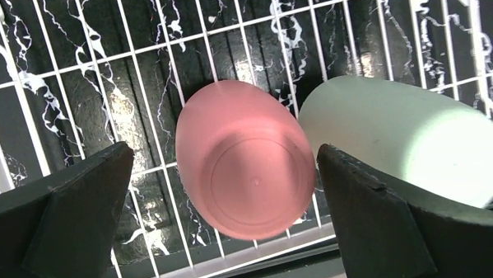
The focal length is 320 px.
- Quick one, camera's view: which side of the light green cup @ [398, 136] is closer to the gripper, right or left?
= left
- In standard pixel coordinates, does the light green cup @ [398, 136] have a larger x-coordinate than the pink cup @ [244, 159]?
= yes
